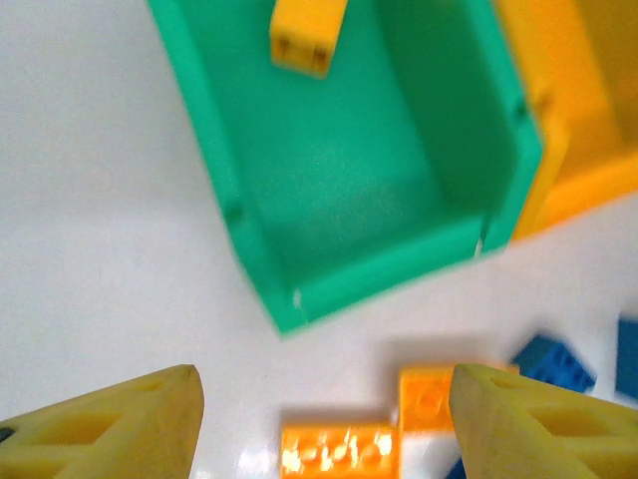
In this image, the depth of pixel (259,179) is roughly 20.9 centimeters.
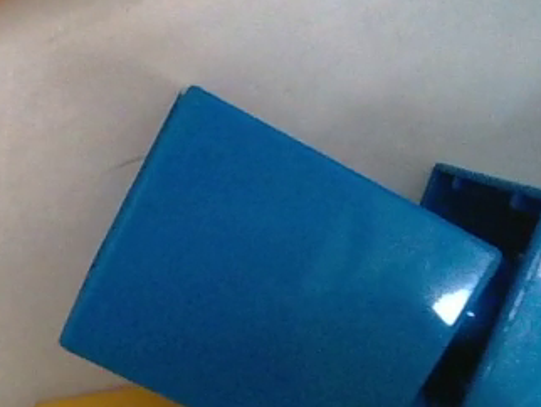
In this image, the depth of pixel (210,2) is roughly 9.6 centimeters.
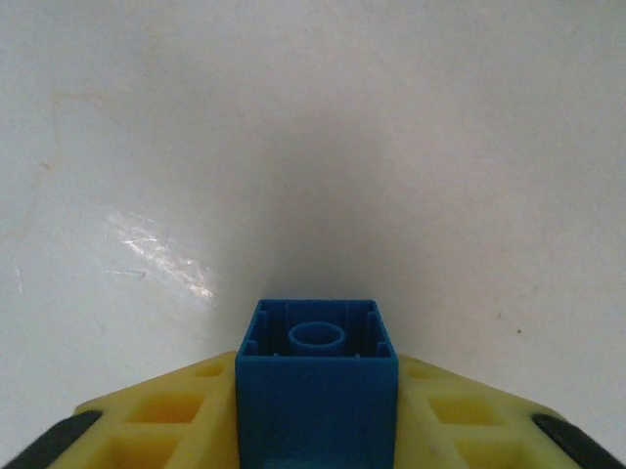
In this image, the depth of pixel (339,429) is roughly 7.6 centimeters.
